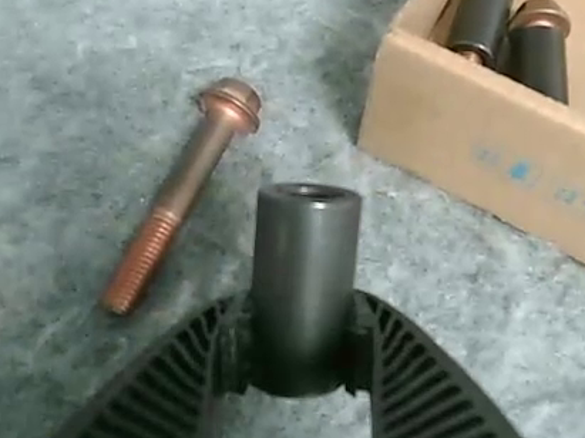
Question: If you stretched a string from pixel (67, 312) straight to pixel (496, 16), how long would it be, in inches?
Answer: About 6.1 inches

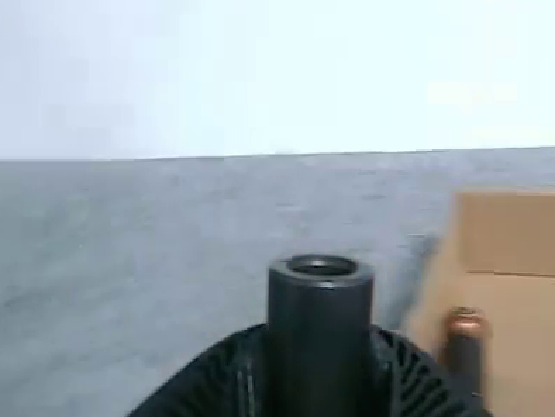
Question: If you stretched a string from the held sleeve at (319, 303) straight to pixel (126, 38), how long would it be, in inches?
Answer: About 17.0 inches

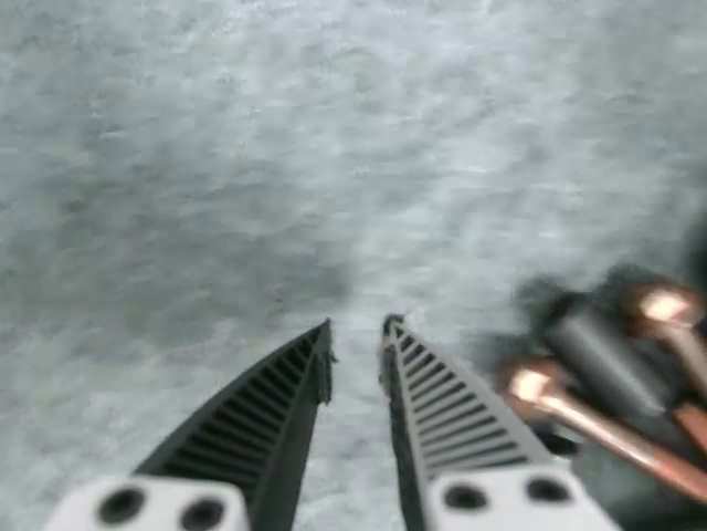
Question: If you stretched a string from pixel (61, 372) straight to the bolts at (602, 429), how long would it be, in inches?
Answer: About 6.4 inches

